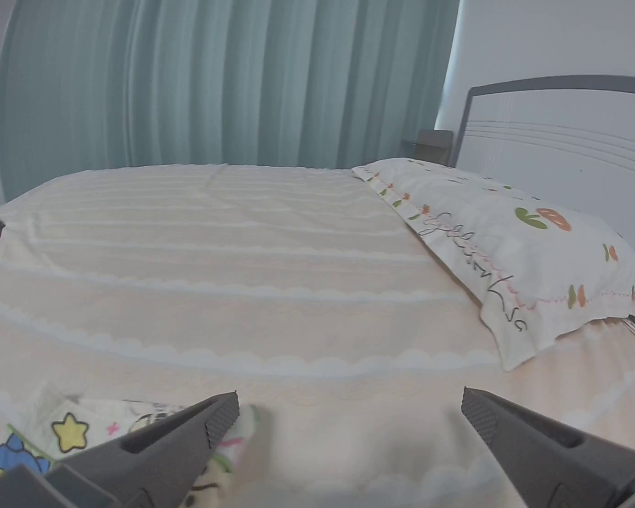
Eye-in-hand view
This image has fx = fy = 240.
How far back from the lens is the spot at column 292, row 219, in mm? Roughly 371 mm.
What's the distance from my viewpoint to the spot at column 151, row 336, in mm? Roughly 148 mm.
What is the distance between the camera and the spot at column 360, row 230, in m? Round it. Roughly 0.35 m.
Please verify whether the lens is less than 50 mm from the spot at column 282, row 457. No.
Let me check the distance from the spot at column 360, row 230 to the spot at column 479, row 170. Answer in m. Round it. Roughly 0.68 m.
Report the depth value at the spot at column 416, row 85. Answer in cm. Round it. Roughly 109 cm.
